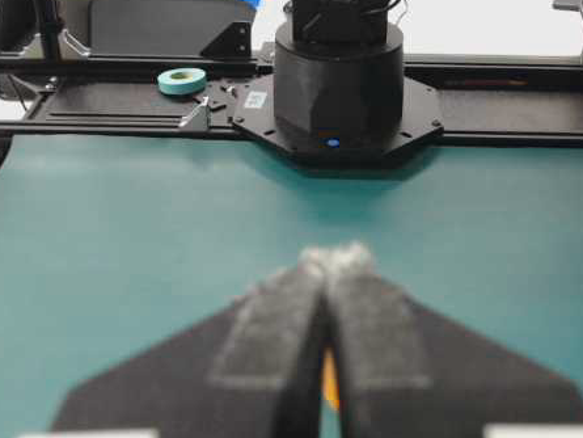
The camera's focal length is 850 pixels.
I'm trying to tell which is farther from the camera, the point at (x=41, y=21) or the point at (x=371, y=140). point at (x=41, y=21)
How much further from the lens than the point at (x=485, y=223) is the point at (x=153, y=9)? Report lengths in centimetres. 98.2
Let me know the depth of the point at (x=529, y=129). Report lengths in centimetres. 86.5
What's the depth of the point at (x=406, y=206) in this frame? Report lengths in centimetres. 73.4
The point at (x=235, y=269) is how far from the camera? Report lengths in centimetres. 65.3
